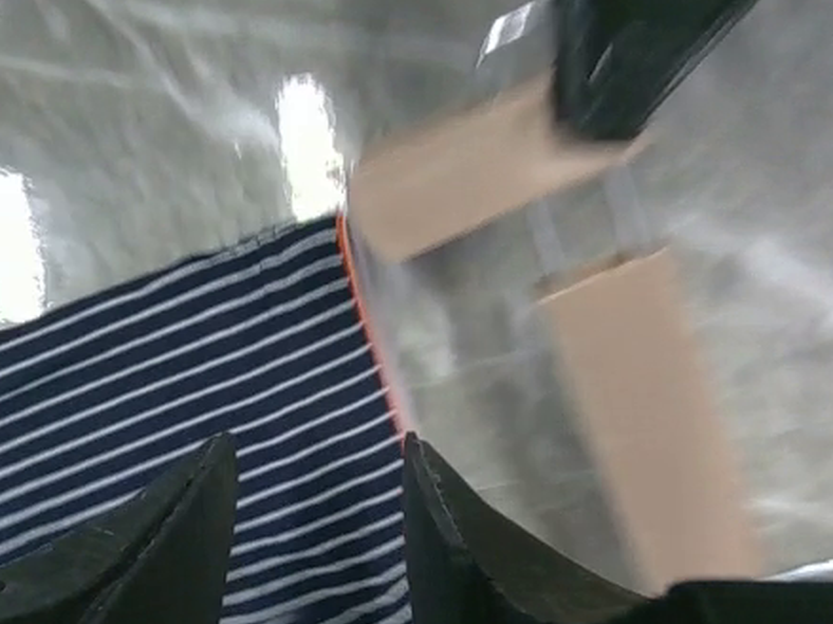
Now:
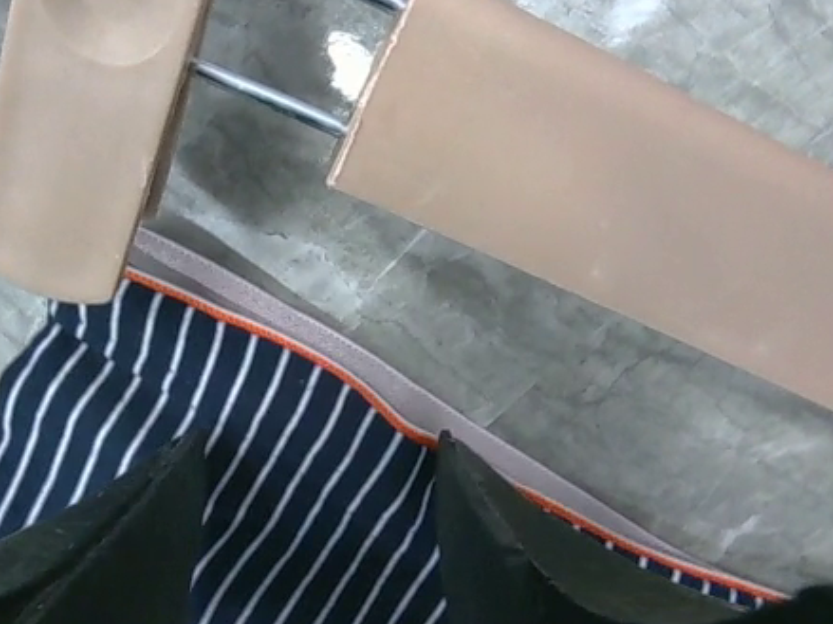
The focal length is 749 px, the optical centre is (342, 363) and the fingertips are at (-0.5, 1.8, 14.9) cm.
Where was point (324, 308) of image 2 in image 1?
[425, 360]
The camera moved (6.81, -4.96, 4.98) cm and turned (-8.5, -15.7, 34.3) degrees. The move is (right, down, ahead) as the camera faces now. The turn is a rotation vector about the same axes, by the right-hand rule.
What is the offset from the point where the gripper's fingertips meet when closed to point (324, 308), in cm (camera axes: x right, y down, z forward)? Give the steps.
Same point in image 1: (425, 360)
Lens distortion: small
Without the rotation = (425, 360) rotated by (8.5, 15.7, -34.3) degrees = (583, 136)
Parallax in x = 583 - 324 = 259 px
Pixels from centre = 583 - 342 = 241 px
Depth = (focal length × move right - pixels from centre × move ahead) / parallax = (749 × 6.81 - 241 × 4.98) / 259 = (5100.69 - 1200.18) / 259 = 3900.51 / 259 = 15.1 cm
Right of the camera = (x - centre x) × depth / focal length = (324 - 342) × 15.1 / 749 = -0.4 cm
Down from the camera = (y - centre y) × depth / focal length = (308 - 363) × 15.1 / 749 = -1.1 cm
Offset = (right, down, depth) - fingertips = (-0.4, -1.1, 15.1) - (-0.5, 1.8, 14.9) = (0.1, -2.9, 0.2) cm
Between the fingers? no
